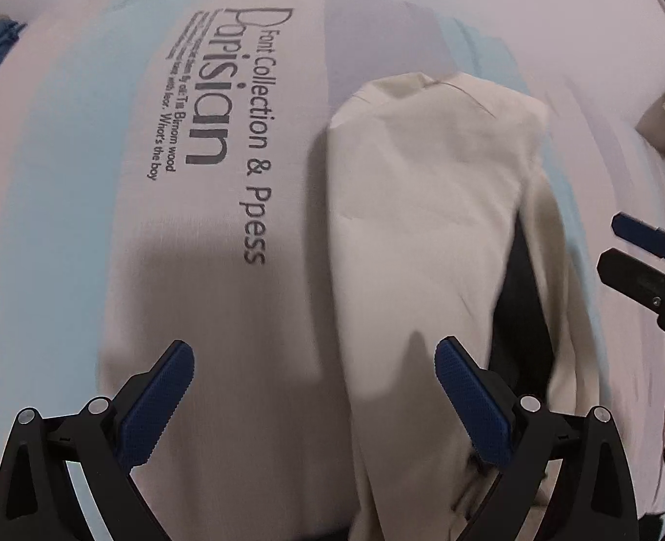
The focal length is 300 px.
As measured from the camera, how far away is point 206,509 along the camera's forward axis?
4.20 inches

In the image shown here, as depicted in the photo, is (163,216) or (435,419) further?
(163,216)

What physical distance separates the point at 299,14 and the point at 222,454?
35.2 centimetres

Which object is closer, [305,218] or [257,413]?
[257,413]

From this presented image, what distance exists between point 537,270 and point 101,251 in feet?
0.86

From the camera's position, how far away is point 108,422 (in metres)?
0.05

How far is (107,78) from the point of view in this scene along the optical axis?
0.525 feet

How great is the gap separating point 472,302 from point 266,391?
0.11m

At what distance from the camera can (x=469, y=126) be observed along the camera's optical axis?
0.468 feet

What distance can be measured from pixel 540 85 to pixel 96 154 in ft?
1.76

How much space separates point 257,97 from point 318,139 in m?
0.06

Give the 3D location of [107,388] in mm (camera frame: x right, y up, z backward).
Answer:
(-118, -64, -117)

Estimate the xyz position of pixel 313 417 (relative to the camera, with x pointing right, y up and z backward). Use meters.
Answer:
(-0.009, -0.074, -0.137)

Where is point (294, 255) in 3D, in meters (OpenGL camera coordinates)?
(-0.021, 0.008, -0.163)

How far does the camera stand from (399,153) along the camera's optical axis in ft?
0.46

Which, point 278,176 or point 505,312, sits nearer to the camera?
point 505,312

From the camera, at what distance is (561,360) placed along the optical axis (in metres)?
0.14

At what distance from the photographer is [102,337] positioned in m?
0.12

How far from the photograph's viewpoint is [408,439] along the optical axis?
0.357 feet

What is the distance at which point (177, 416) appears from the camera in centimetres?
12.2

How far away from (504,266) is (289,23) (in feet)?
0.88

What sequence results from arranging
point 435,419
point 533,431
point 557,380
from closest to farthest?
1. point 533,431
2. point 435,419
3. point 557,380

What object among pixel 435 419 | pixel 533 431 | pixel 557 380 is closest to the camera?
pixel 533 431
